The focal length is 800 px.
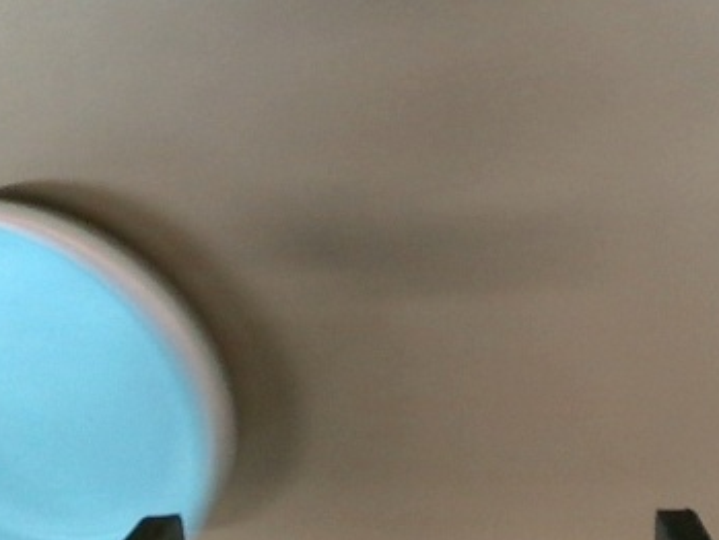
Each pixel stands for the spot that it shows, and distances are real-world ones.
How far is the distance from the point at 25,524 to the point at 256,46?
27.2 cm

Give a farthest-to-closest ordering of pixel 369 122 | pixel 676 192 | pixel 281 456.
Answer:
pixel 281 456 → pixel 369 122 → pixel 676 192

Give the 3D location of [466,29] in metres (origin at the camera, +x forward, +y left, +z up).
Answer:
(0.288, -0.040, 0.088)

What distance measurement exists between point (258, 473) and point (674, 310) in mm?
227

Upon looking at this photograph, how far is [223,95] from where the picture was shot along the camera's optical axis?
0.333m

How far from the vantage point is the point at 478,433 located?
1.210 feet

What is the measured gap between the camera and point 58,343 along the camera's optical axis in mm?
387

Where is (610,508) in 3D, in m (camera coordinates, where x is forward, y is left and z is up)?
(0.363, -0.117, -0.111)

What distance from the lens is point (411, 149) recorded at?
31.7 cm

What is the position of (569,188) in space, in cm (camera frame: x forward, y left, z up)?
(30.2, -8.2, 3.2)

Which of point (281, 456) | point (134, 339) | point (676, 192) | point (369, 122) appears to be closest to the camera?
point (676, 192)

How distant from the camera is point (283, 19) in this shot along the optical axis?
1.016ft

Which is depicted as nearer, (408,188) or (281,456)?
(408,188)

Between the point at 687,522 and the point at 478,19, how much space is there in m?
0.202

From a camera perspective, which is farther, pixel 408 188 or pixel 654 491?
pixel 654 491

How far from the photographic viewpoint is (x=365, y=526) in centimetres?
41.7

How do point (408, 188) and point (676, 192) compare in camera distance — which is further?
point (408, 188)

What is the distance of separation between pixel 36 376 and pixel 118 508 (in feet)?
0.254

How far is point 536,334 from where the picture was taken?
33.6cm

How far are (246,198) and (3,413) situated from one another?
16.7 cm

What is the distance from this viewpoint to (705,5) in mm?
256

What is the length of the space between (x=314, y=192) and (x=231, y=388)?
116 millimetres

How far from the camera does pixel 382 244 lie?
13.41 inches
